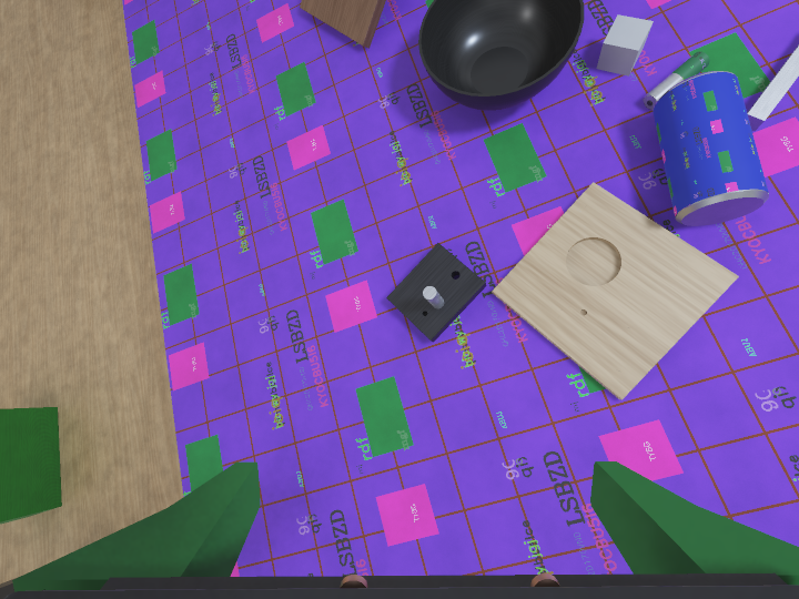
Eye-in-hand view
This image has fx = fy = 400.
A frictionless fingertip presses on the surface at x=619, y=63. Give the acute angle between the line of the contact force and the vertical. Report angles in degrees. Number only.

90

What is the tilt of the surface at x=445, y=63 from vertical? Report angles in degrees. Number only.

41

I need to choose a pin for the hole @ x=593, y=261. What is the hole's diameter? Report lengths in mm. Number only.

50

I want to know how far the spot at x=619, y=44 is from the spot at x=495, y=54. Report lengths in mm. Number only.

135

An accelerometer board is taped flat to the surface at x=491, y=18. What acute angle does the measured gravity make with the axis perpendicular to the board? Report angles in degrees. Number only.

49

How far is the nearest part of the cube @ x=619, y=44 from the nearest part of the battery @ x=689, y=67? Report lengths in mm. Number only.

32

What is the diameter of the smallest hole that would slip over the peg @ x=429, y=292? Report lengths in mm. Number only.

13

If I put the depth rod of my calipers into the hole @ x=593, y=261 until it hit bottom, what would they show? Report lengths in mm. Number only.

7

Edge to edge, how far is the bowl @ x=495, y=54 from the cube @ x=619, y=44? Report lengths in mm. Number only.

29

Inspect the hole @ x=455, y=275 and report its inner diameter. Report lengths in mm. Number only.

9

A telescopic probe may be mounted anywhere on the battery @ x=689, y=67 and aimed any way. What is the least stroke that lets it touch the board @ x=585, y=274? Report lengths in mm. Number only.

99

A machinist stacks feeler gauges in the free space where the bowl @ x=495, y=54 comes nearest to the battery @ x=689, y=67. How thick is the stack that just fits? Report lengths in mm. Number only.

88

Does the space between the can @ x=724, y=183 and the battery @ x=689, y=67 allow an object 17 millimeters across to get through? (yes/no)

No

